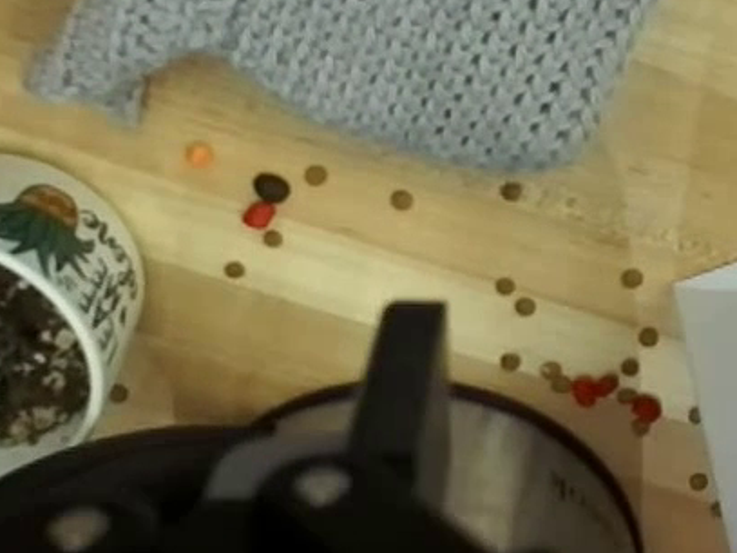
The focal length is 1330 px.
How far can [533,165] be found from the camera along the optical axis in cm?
34.5

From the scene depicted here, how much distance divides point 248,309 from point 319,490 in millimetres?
295

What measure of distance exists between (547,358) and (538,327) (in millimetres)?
12

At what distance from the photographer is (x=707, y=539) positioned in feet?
1.412

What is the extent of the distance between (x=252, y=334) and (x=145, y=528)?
300 mm

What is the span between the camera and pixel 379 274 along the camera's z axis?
1.302ft

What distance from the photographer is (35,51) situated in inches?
14.76

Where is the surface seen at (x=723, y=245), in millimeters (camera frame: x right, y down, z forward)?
(104, -9, 380)

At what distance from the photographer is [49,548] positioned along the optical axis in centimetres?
10.7

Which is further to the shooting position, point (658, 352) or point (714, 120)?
point (658, 352)

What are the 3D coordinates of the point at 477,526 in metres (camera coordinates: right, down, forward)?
(0.031, 0.070, 0.378)

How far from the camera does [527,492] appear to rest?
39.3cm

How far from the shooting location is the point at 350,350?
41.0 cm

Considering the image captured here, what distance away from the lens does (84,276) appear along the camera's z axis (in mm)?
360

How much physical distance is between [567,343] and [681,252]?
0.149ft

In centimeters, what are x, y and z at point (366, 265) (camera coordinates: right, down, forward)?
(0.0, -0.3, 39.5)

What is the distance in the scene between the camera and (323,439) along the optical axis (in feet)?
0.400

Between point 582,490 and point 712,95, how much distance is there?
129 mm

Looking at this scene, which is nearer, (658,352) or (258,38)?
(258,38)

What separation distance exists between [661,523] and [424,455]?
320mm
